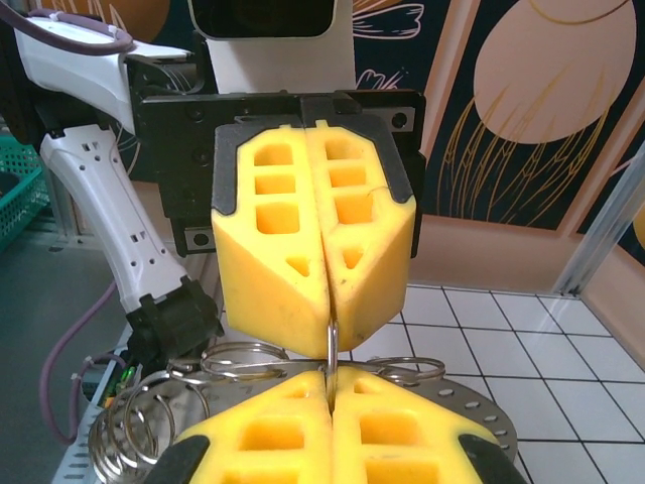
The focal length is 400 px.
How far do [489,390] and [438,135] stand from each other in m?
0.414

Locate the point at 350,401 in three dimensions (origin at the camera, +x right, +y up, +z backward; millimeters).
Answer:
(5, -29, -74)

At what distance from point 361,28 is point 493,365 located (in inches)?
21.51

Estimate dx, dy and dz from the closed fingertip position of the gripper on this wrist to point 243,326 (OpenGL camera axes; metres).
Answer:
(-0.022, 0.014, -0.008)

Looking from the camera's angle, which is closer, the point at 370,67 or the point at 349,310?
the point at 349,310

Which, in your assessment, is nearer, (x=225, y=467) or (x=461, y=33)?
(x=225, y=467)

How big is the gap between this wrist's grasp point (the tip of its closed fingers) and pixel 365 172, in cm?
5.7

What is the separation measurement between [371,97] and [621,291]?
85.2 cm

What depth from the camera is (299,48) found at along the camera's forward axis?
0.134m

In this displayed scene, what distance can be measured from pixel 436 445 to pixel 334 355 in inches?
1.11

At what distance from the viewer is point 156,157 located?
0.135 meters

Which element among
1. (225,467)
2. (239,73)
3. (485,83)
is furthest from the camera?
(485,83)

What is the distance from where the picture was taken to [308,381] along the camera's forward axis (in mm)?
83

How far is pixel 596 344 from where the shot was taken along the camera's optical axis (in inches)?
27.39

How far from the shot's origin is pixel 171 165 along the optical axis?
138 millimetres

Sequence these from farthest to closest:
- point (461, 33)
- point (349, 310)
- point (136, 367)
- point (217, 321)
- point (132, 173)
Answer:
point (132, 173) → point (461, 33) → point (136, 367) → point (217, 321) → point (349, 310)

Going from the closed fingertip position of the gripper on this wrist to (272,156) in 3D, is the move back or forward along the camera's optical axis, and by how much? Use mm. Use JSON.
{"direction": "forward", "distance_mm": 21}

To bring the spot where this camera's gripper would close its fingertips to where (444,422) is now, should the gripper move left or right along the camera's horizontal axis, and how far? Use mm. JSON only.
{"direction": "right", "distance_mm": 18}

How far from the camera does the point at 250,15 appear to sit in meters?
0.120

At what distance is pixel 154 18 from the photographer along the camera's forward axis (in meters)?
0.556

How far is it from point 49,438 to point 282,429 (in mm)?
492

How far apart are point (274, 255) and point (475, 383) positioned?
23.11 inches

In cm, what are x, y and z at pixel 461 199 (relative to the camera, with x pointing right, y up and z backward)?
(26.2, 8.9, -75.0)

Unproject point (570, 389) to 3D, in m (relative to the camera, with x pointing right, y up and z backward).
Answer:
(0.379, -0.219, -0.601)

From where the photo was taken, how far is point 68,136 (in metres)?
0.384

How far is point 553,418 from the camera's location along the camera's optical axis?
21.74 inches

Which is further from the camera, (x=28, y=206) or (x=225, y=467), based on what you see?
(x=28, y=206)
